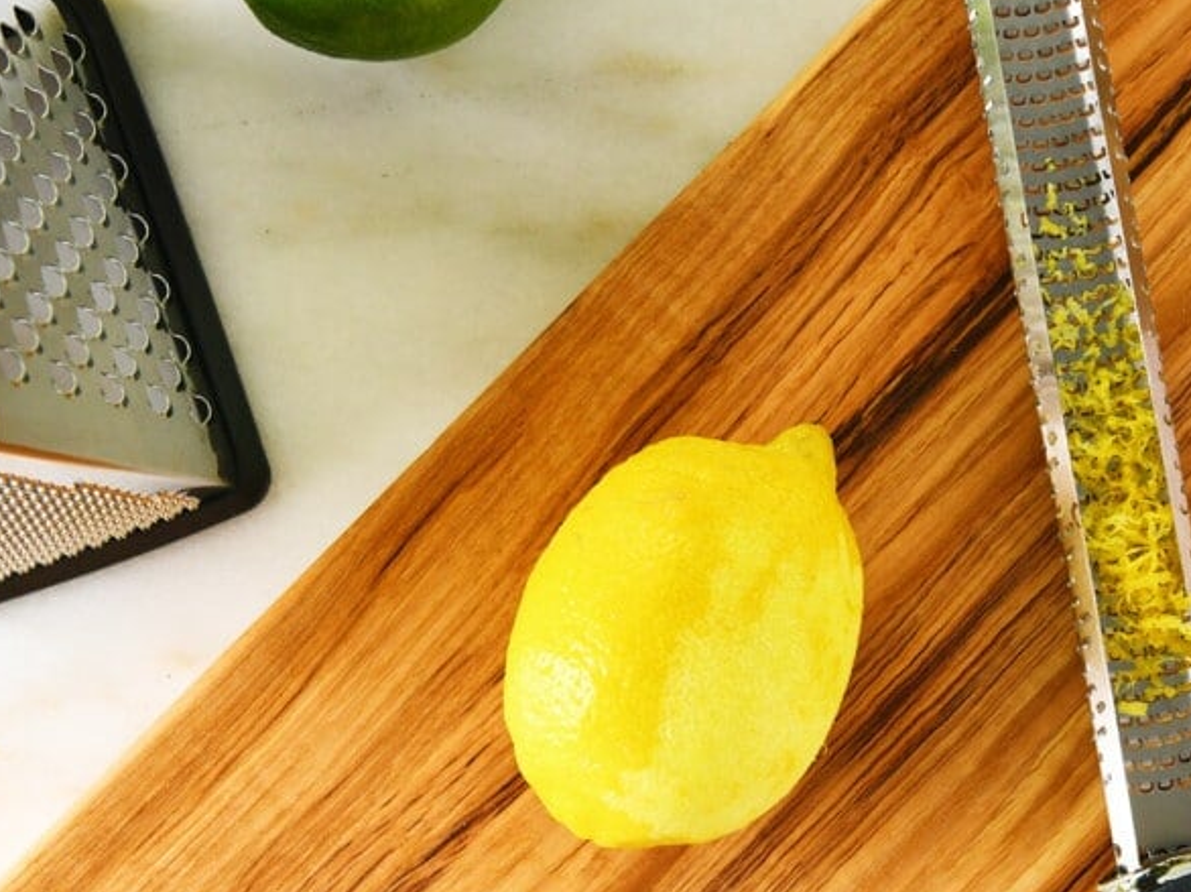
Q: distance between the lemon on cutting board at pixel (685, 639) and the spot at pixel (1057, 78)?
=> Best guess: 0.156 metres.
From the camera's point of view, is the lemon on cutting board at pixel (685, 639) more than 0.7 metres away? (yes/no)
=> no
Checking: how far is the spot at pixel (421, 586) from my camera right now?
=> Looks like 0.482 metres.
